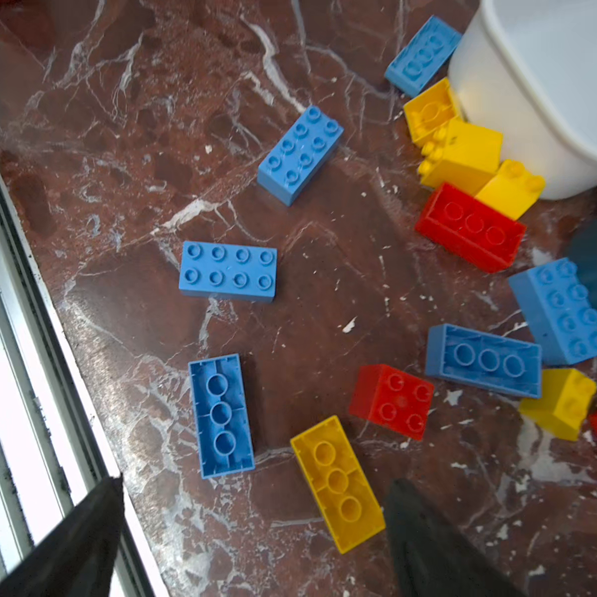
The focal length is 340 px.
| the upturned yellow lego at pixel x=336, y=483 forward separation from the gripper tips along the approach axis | 7.3 cm |
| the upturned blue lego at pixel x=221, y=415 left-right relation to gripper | Left |
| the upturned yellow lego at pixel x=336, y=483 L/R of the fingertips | Right |
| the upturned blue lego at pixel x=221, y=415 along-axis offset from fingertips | 9.6 cm |
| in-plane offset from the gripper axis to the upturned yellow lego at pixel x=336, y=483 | Right by 5.0 cm / down by 9.4 cm |
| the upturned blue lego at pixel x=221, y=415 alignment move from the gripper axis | Left by 2.0 cm / down by 6.6 cm |
